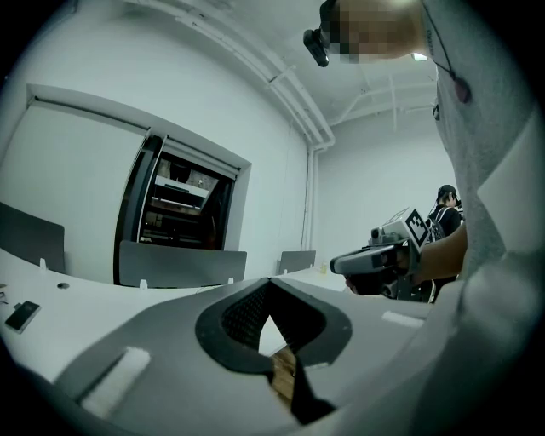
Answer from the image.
Prompt: Are the camera and the spot at pixel (321, 172) separated by more than 1 meter?
Response: yes

Prompt: Are the camera and the spot at pixel (229, 274) separated by more than 1.6 meters?
Response: no

Prompt: Are the camera and the spot at pixel (318, 146) separated by more than 4 meters?
Response: no

